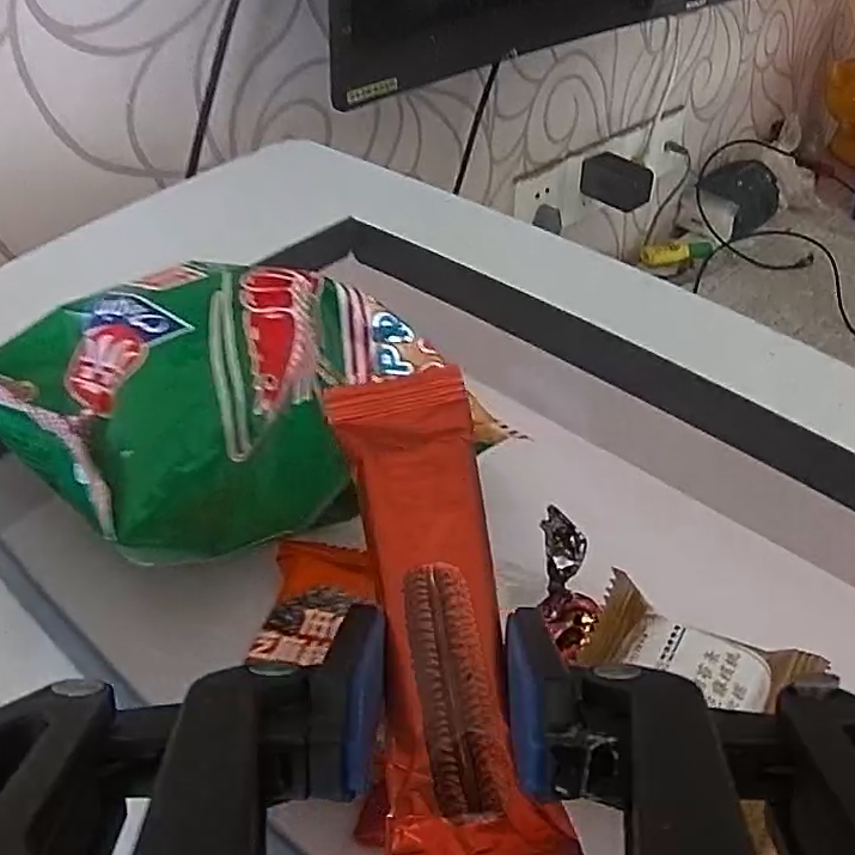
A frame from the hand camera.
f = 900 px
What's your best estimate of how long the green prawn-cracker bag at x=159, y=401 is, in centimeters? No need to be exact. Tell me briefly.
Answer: Taking its longest dimension, the green prawn-cracker bag at x=159, y=401 measures about 11 centimeters.
